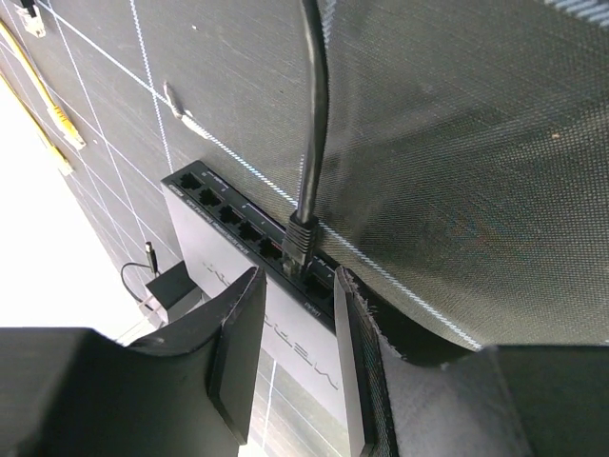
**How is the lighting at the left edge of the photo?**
It is very bright there, with a washed-out white area.

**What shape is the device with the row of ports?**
It is a long, narrow rectangular box.

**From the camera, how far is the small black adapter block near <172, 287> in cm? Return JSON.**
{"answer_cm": 34.5}

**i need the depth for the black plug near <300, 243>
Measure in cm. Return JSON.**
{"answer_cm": 15.1}

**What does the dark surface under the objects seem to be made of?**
Woven fabric or mesh

